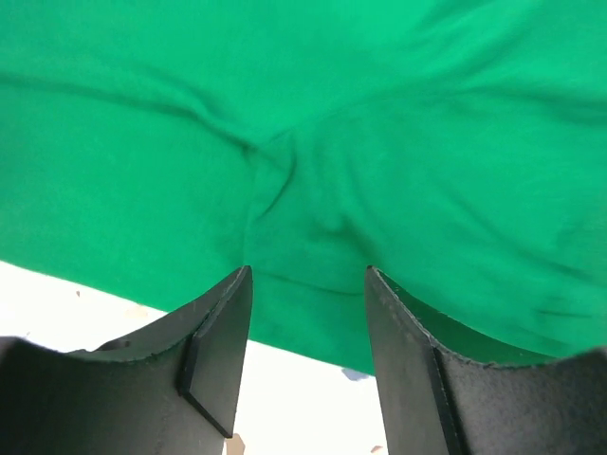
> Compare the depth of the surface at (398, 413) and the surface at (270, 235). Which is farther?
The surface at (270, 235), by depth.
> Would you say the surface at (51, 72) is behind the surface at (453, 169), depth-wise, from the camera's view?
Yes.
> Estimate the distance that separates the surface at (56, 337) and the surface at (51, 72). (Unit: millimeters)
Looks like 183 mm.
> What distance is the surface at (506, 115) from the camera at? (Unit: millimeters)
About 202 mm from the camera.
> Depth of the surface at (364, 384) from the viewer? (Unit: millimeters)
It's 226 mm away.
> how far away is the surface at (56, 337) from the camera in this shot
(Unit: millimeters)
About 261 mm.
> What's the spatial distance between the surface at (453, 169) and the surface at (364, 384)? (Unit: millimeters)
I'd say 137 mm.
